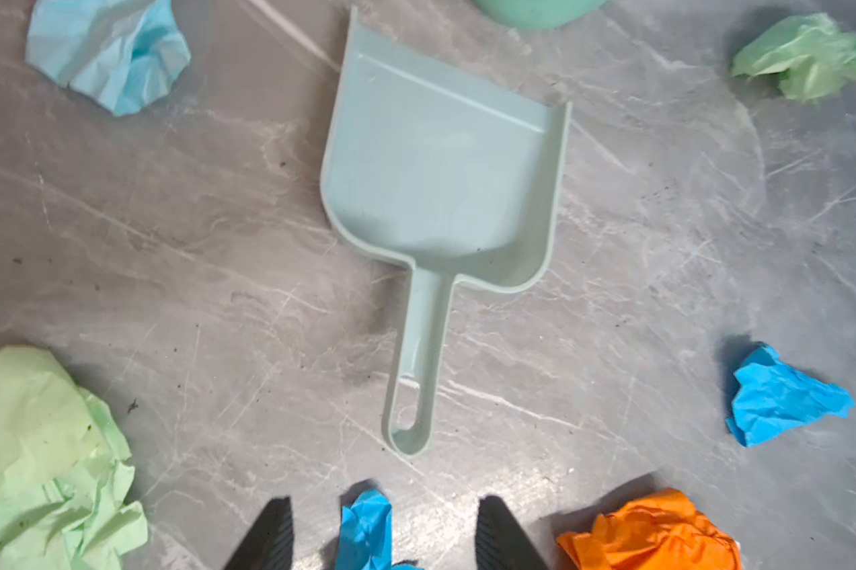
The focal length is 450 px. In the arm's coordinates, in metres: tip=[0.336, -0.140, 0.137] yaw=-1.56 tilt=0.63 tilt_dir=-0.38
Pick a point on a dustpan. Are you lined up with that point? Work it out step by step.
Dustpan: pixel (444, 151)
Spot straight below the gripper: (309, 412)
Gap right in the image ≈ 0.069 m
Gap up in the image ≈ 0.124 m
Image right, in the arm's axes = (cos(yaw), sin(yaw)) = (cos(-1.56), sin(-1.56)) = (0.011, -1.000)
Image up, in the arm's axes = (-sin(yaw), cos(yaw)) = (1.000, 0.011)
Move = gap right · image right + gap up · image up = 0.069 · (0.011, -1.000) + 0.124 · (1.000, 0.011) = (0.125, -0.068) m
New position = tip + move = (0.336, -0.140) + (0.125, -0.068) = (0.461, -0.208) m
Length of the move = √(0.125² + (-0.068)²) = 0.142 m
Lined up (within 0.02 m)? 0.142 ≥ 0.02, so no
